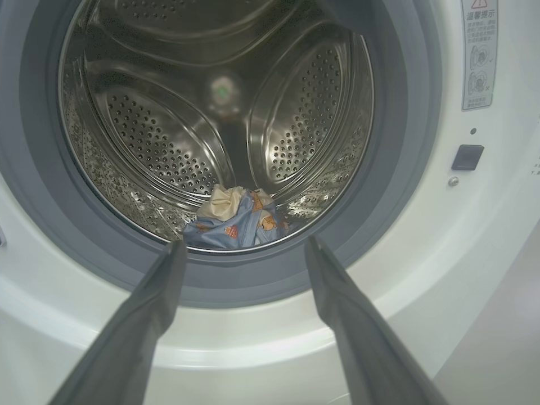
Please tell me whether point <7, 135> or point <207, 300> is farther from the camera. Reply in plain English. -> Of the pair point <7, 135> and point <207, 300>, the one farther out is point <207, 300>.
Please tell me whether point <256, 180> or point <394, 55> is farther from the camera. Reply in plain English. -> Of the pair point <256, 180> and point <394, 55>, the one farther out is point <256, 180>.
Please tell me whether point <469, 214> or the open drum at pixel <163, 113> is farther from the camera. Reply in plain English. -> Of the pair point <469, 214> and the open drum at pixel <163, 113>, the one farther out is the open drum at pixel <163, 113>.
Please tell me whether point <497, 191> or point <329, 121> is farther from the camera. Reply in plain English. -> Of the pair point <497, 191> and point <329, 121>, the one farther out is point <329, 121>.
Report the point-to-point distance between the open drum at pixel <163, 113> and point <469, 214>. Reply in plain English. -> The distance of the open drum at pixel <163, 113> from point <469, 214> is about 50.4 cm.
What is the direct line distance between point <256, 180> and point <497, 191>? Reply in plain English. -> Point <256, 180> and point <497, 191> are 43.1 cm apart.
